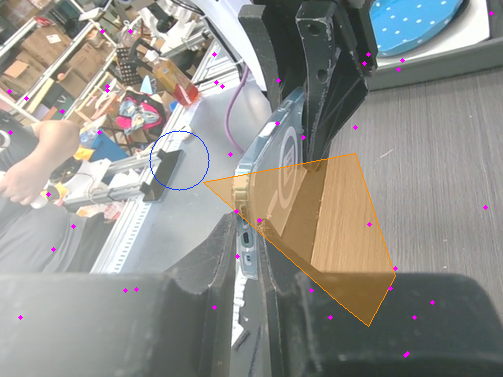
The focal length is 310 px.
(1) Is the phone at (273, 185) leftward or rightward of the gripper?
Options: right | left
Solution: right
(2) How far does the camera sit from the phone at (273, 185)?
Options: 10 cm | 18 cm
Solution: 18 cm
